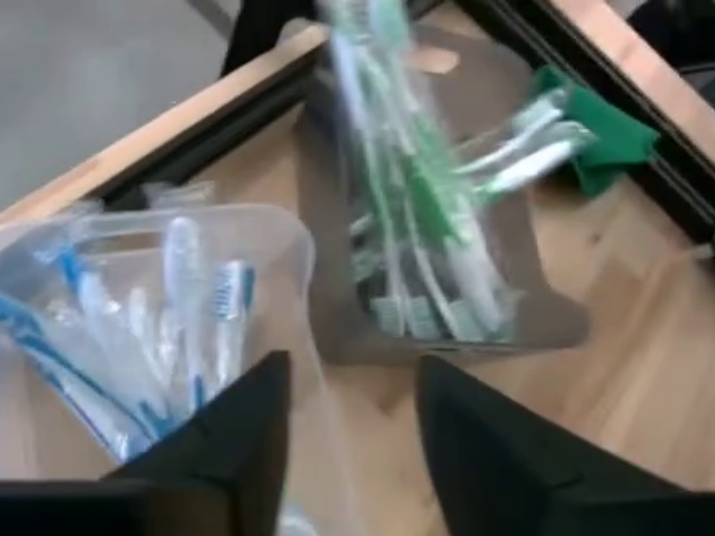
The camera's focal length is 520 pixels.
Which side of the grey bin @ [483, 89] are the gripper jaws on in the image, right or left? left
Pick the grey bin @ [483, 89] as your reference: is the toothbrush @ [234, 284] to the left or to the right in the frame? left
